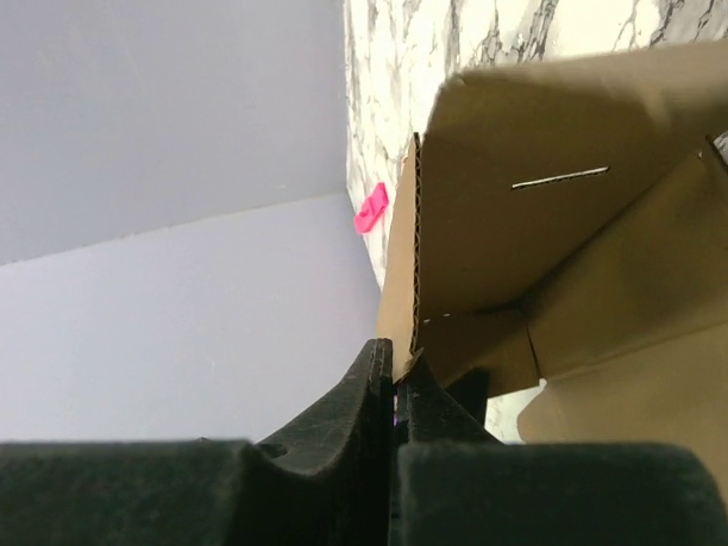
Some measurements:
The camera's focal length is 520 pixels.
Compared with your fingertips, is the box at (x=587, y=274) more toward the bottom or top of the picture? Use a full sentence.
The box at (x=587, y=274) is closer to the top edge than the fingertips.
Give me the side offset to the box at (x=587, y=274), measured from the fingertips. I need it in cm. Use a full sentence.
The side-to-side move that centers the gripper on the box is 8.2 centimetres to the right.
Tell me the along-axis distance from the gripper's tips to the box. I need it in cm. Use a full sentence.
Along the gripper's pointing direction, the box lies ahead of the fingertips by 7.3 centimetres.
